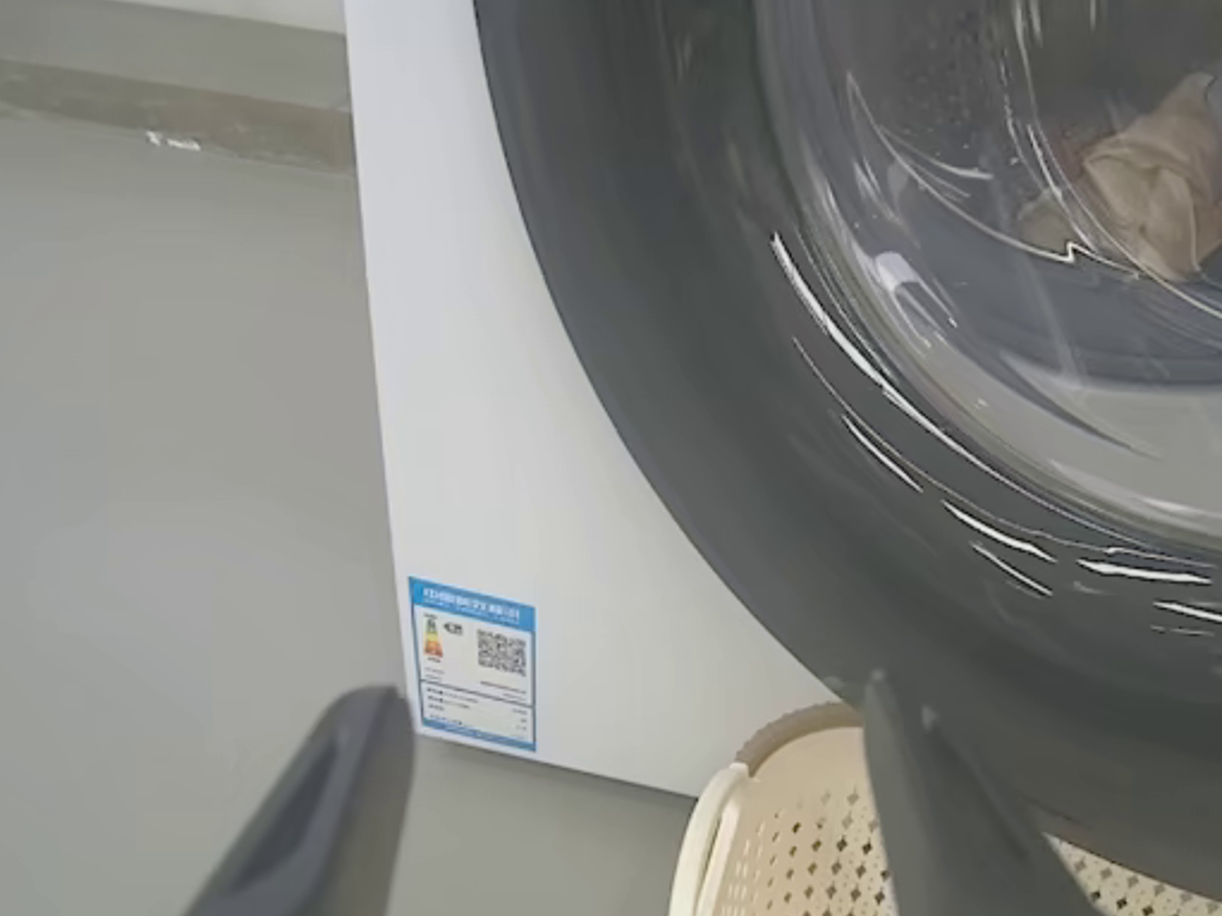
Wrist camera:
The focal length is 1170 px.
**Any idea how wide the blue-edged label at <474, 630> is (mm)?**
About 63 millimetres

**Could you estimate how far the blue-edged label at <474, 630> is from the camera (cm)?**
About 58.3 centimetres

